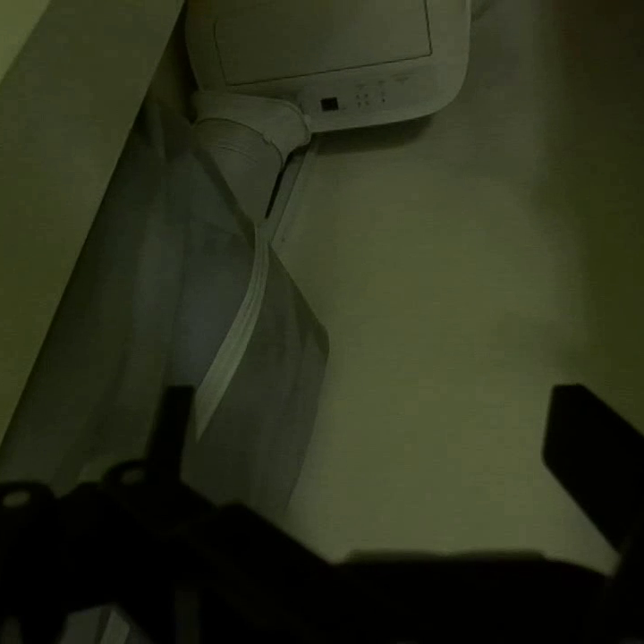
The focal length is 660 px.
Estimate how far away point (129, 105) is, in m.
0.506
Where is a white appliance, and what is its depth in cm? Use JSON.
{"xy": [364, 59], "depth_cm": 91.0}
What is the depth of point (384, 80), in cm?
92.1
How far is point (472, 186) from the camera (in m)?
0.988
